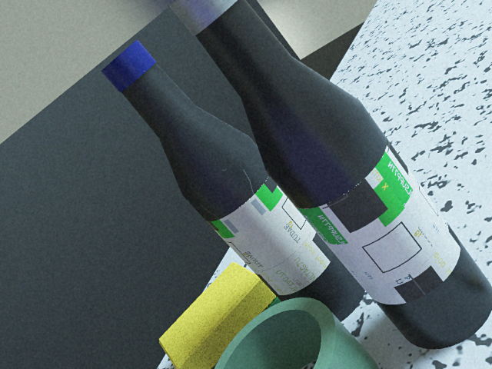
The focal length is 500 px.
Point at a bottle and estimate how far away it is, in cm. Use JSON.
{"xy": [346, 180], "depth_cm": 23.8}
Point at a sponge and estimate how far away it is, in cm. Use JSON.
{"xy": [216, 318], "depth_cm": 40.9}
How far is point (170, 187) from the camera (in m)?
0.882
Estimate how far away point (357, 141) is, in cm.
23.6
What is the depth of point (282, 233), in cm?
32.9
